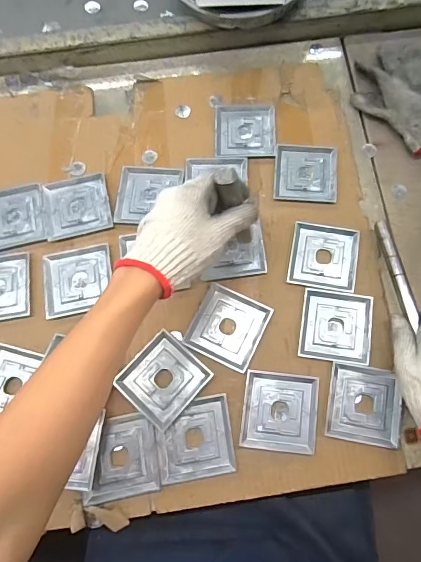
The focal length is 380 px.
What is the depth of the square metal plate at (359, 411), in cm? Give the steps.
Opposite edges: (363, 366), (364, 444)
Actual size ~ 9.6 cm
Apparent size = sqrt((364 - 363)**2 + (444 - 366)**2) = 78 px
Depth = focal length * actual size / apparent size = 380 * 9.6 / 78 = 46.8 cm
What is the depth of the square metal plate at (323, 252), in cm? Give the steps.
Opposite edges: (290, 252), (357, 262)
Actual size ~ 9.3 cm
Apparent size = sqrt((357 - 290)**2 + (262 - 252)**2) = 68 px
Depth = focal length * actual size / apparent size = 380 * 9.3 / 68 = 52.0 cm
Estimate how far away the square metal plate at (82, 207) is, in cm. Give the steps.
Opposite edges: (44, 213), (109, 200)
Actual size ~ 9.5 cm
Apparent size = sqrt((109 - 44)**2 + (213 - 200)**2) = 66 px
Depth = focal length * actual size / apparent size = 380 * 9.5 / 66 = 54.7 cm
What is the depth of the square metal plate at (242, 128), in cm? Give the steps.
Opposite edges: (215, 131), (276, 131)
Actual size ~ 9.3 cm
Apparent size = 276 - 215 = 61 px
Depth = focal length * actual size / apparent size = 380 * 9.3 / 61 = 57.9 cm
